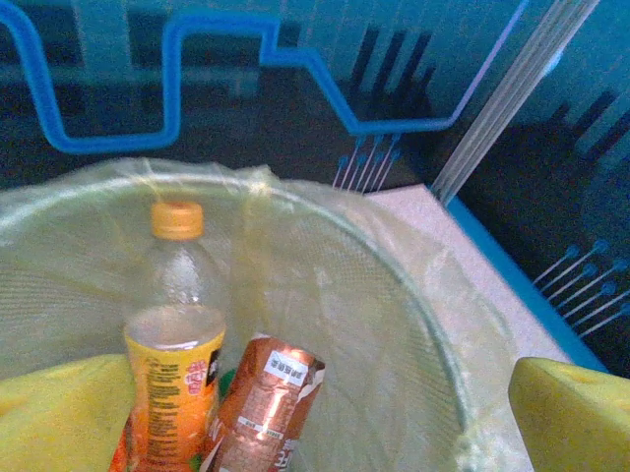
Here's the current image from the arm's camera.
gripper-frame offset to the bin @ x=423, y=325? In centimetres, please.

right: 5.9, down: 7.2 and forward: 10.4

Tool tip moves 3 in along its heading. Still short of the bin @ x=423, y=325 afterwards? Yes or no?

Yes

